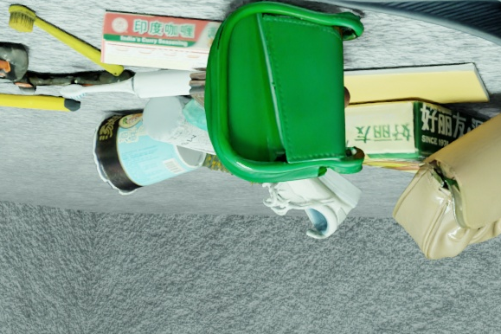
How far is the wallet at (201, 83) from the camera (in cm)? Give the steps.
Opposite edges: (189, 88), (348, 89)
Physical span across the line of sight ≈ 13.9 cm
Span in pixels = √((348 − 189)² + (89 − 88)²) = 159 px
Focal length ≈ 790 px
Depth = focal length × physical span ÷ span in pixels = 790 × 13.9 ÷ 159 = 69.1 cm
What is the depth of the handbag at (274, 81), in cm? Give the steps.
Opposite edges: (283, 2), (283, 182)
Physical span across the line of sight ≈ 13.4 cm
Span in pixels = 182 − 2 = 180 px
Depth = focal length × physical span ÷ span in pixels = 790 × 13.4 ÷ 180 = 58.8 cm
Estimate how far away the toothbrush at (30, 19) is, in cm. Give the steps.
Opposite edges: (9, 12), (123, 69)
Physical span across the line of sight ≈ 11.5 cm
Span in pixels = √((123 − 9)² + (69 − 12)²) = 127 px
Depth = focal length × physical span ÷ span in pixels = 790 × 11.5 ÷ 127 = 71.5 cm
